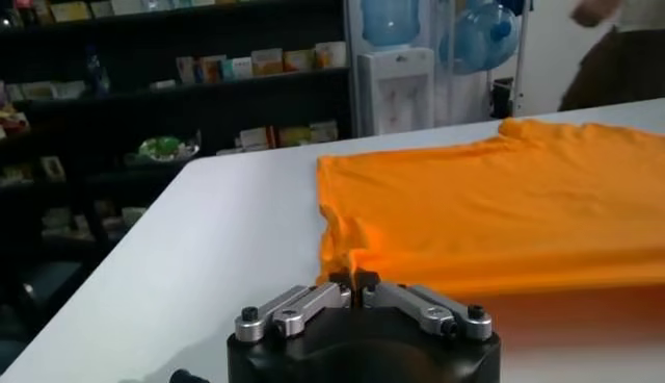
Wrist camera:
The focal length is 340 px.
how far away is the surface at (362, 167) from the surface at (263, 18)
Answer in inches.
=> 58.2
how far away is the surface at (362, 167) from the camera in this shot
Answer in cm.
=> 52.2
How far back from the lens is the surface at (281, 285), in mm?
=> 312
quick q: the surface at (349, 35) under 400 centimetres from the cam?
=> yes
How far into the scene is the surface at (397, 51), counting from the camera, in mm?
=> 1475
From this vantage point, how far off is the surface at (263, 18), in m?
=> 1.680
